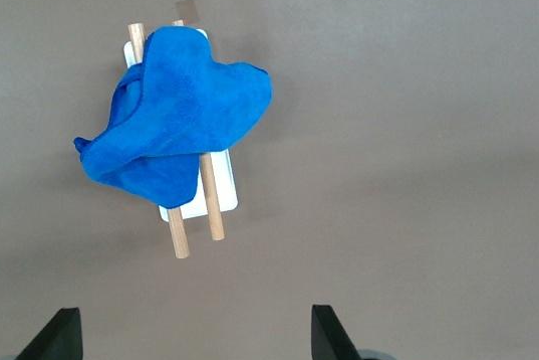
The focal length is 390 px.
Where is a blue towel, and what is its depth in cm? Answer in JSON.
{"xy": [183, 106], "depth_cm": 33.2}
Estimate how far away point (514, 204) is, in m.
0.57
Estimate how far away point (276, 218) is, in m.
0.55
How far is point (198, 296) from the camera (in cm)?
56.6
